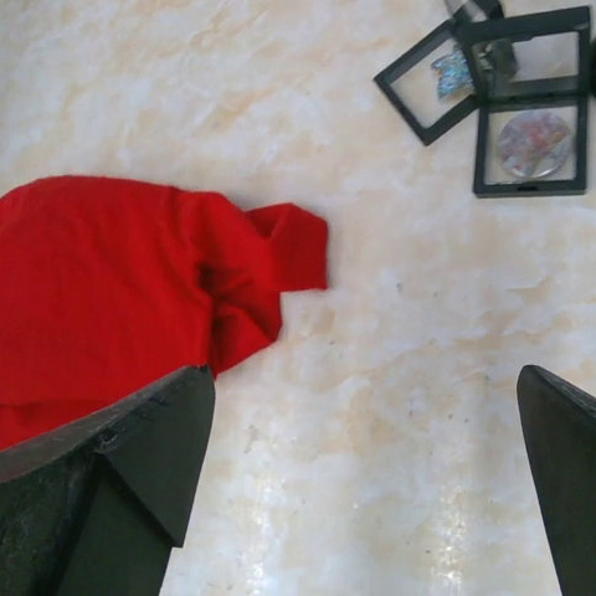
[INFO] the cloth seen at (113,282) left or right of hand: left
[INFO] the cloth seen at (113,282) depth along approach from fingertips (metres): 0.187
